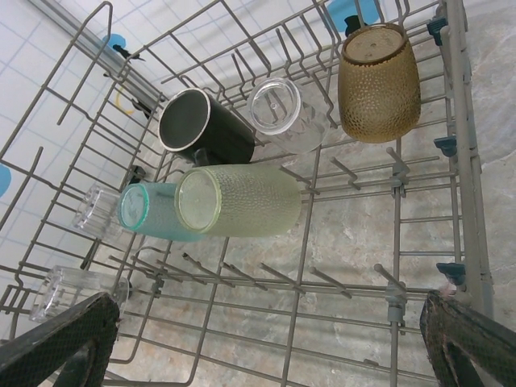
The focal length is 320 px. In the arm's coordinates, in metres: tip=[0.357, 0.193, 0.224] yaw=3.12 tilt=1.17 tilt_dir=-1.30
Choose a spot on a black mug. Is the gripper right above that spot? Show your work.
Black mug: at (205, 130)
Going straight down, the gripper lands at: (427, 373)
Offset right in the picture: about -0.134 m
Offset up in the picture: about 0.230 m
Picture right, in the arm's axes = (cos(yaw), sin(yaw)) = (cos(3.12), sin(3.12)) = (-1.000, 0.022)
Picture up, in the arm's axes = (-sin(yaw), cos(yaw)) = (-0.022, -1.000)
Move = offset right * picture right + offset up * picture up = -0.134 * (-1.000, 0.022) + 0.230 * (-0.022, -1.000) = (0.129, -0.233) m
New position = tip + move = (0.357, 0.193) + (0.129, -0.233) = (0.486, -0.040) m
Distance to move = sqrt(0.129^2 + (-0.233)^2) = 0.266 m
Lined up (within 0.02 m)? 0.266 >= 0.02, so no
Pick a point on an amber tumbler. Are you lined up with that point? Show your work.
Amber tumbler: at (379, 81)
Going straight down, the gripper lands at: (427, 373)
Offset right in the picture: about 0.044 m, ignoring height (the point only appears left of the landing spot because of the viewpoint)
Offset up in the picture: about 0.184 m
Picture right, in the arm's axes = (cos(yaw), sin(yaw)) = (cos(3.12), sin(3.12)) = (-1.000, 0.022)
Picture up, in the arm's axes = (-sin(yaw), cos(yaw)) = (-0.022, -1.000)
Move = offset right * picture right + offset up * picture up = 0.044 * (-1.000, 0.022) + 0.184 * (-0.022, -1.000) = (-0.048, -0.183) m
New position = tip + move = (0.357, 0.193) + (-0.048, -0.183) = (0.309, 0.010) m
Distance to move = sqrt((-0.048)^2 + (-0.183)^2) = 0.189 m
Lined up (within 0.02 m)? 0.189 >= 0.02, so no
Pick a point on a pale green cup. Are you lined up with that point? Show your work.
Pale green cup: at (242, 201)
Going straight down, the gripper lands at: (427, 373)
Offset right in the picture: about -0.092 m
Offset up in the picture: about 0.128 m
Picture right, in the arm's axes = (cos(yaw), sin(yaw)) = (cos(3.12), sin(3.12)) = (-1.000, 0.022)
Picture up, in the arm's axes = (-sin(yaw), cos(yaw)) = (-0.022, -1.000)
Move = offset right * picture right + offset up * picture up = -0.092 * (-1.000, 0.022) + 0.128 * (-0.022, -1.000) = (0.089, -0.130) m
New position = tip + move = (0.357, 0.193) + (0.089, -0.130) = (0.446, 0.063) m
Distance to move = sqrt(0.089^2 + (-0.130)^2) = 0.158 m
Lined up (within 0.02 m)? 0.158 >= 0.02, so no
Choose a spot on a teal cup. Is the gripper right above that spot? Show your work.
Teal cup: at (153, 211)
Going straight down, the gripper lands at: (427, 373)
Offset right in the picture: about -0.215 m
Offset up in the picture: about 0.160 m
Picture right, in the arm's axes = (cos(yaw), sin(yaw)) = (cos(3.12), sin(3.12)) = (-1.000, 0.022)
Picture up, in the arm's axes = (-sin(yaw), cos(yaw)) = (-0.022, -1.000)
Move = offset right * picture right + offset up * picture up = -0.215 * (-1.000, 0.022) + 0.160 * (-0.022, -1.000) = (0.211, -0.165) m
New position = tip + move = (0.357, 0.193) + (0.211, -0.165) = (0.568, 0.028) m
Distance to move = sqrt(0.211^2 + (-0.165)^2) = 0.268 m
Lined up (within 0.02 m)? 0.268 >= 0.02, so no
